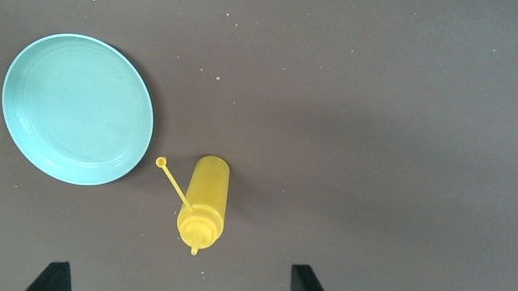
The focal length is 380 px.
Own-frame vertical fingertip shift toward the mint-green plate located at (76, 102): Up
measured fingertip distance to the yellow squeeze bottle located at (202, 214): 205mm
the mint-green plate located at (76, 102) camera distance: 497mm
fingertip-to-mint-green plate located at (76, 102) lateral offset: Left by 162mm
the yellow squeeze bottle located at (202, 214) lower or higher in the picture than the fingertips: Higher
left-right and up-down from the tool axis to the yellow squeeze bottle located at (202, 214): Right by 5mm; down by 41mm
